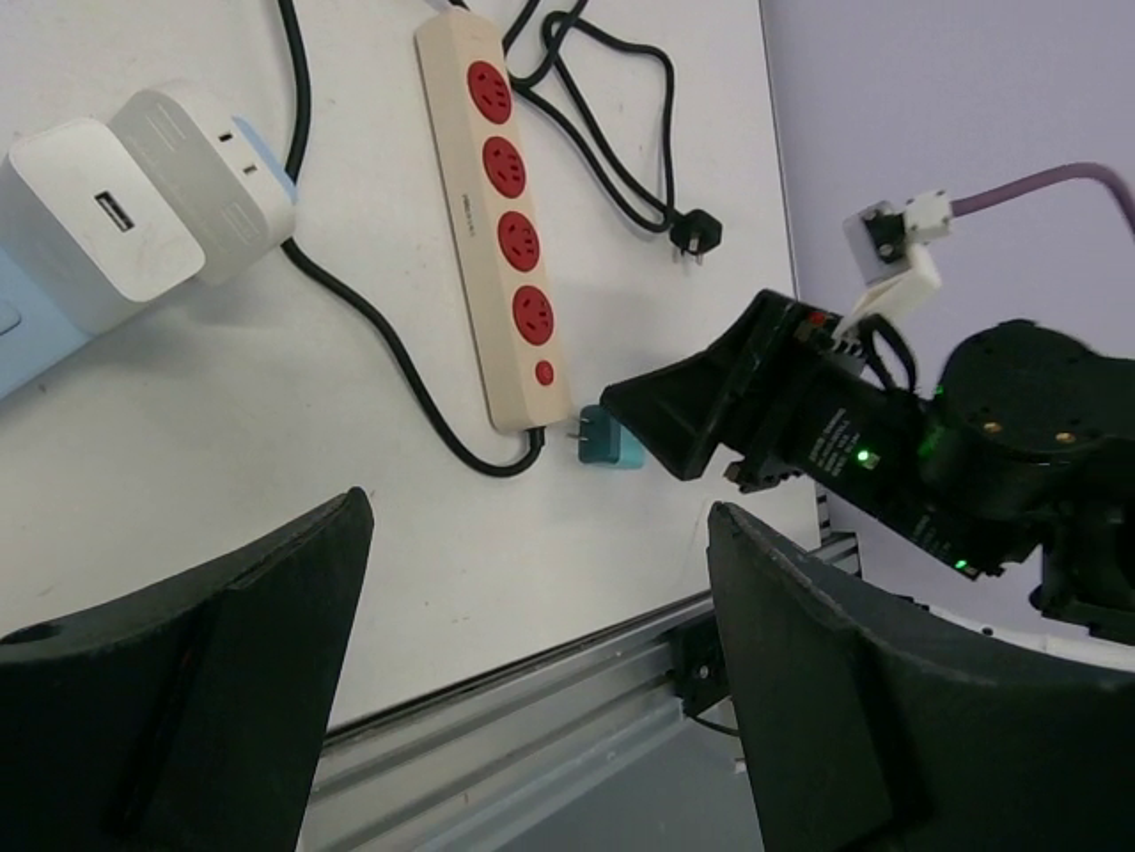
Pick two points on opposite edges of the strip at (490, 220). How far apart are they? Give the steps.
Physical size ≈ 5.1 cm
Opposite edges: (453, 228), (534, 211)
Size in pixels = √((534 - 453)² + (228 - 211)²) = 83 px
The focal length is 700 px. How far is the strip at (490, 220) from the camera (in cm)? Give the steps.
Distance = focal length × physical size / size in pixels = 700 × 5.1 / 83 = 43.0 cm
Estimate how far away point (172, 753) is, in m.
0.077
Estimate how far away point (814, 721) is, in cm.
8.6
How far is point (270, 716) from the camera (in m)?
0.101
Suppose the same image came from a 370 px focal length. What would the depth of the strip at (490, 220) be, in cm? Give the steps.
Distance = focal length × physical size / size in pixels = 370 × 5.1 / 83 = 22.7 cm
